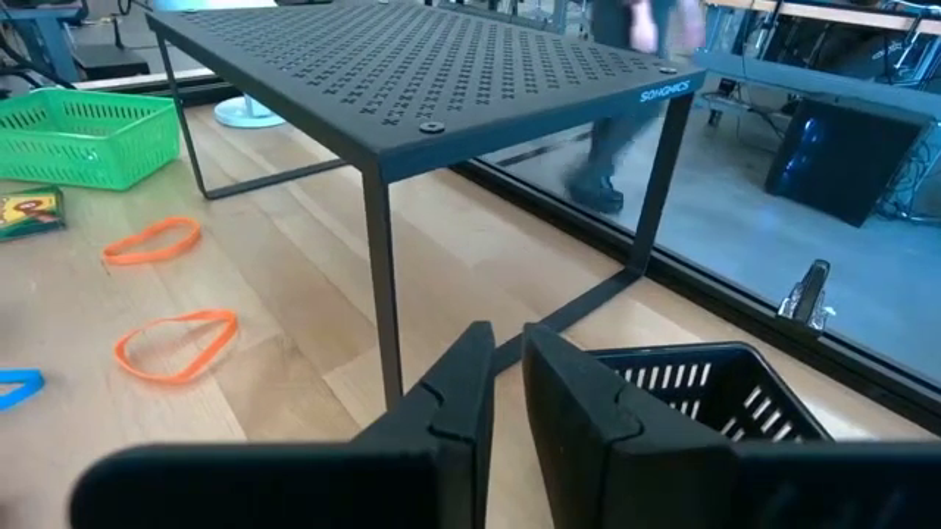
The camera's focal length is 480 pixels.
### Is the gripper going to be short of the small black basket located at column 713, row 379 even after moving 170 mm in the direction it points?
no

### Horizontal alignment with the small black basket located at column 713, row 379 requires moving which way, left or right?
right

